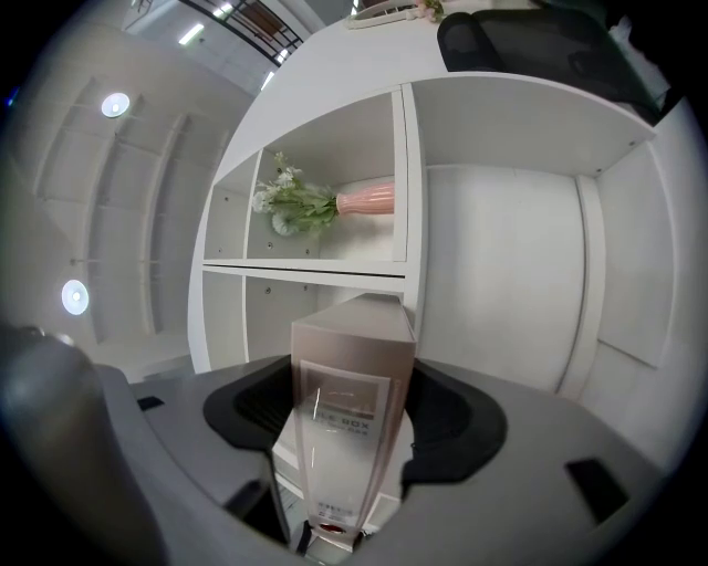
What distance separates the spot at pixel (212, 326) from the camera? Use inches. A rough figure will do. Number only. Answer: 20
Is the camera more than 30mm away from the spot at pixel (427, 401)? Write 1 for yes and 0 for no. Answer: 1
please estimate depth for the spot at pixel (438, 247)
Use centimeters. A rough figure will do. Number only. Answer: 38
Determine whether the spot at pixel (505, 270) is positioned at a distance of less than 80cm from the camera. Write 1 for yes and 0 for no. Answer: 1
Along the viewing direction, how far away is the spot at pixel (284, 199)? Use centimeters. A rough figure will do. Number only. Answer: 31
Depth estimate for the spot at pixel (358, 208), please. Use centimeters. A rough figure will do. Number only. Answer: 30
